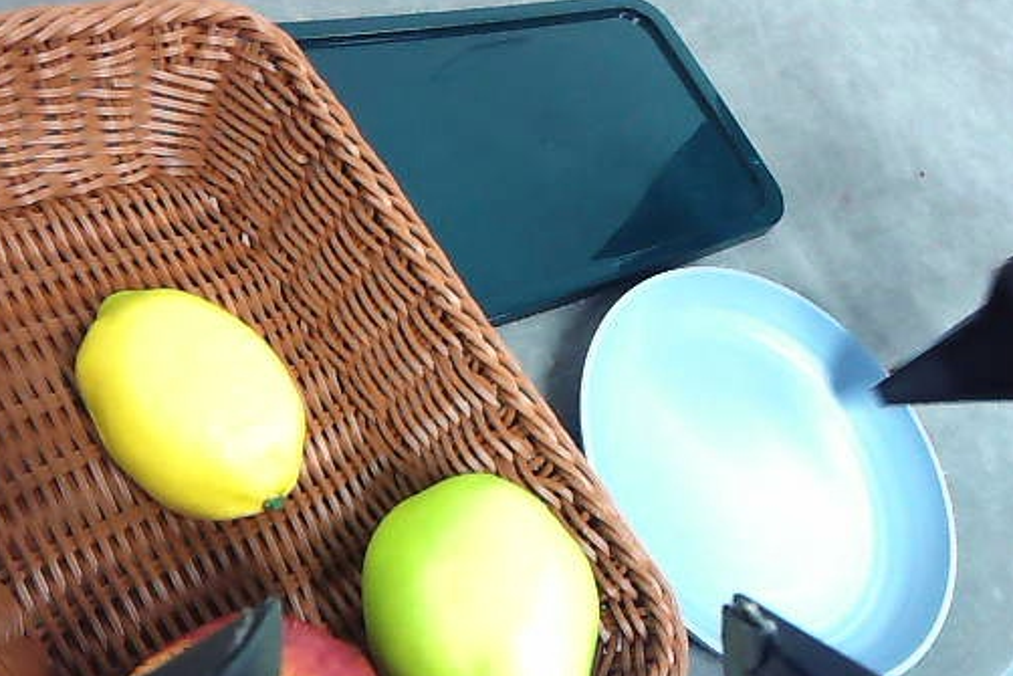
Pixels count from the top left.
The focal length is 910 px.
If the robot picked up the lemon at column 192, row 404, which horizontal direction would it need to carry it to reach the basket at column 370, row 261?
right
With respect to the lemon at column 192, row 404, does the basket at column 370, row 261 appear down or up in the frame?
up
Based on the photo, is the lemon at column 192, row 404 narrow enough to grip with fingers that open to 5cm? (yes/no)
no
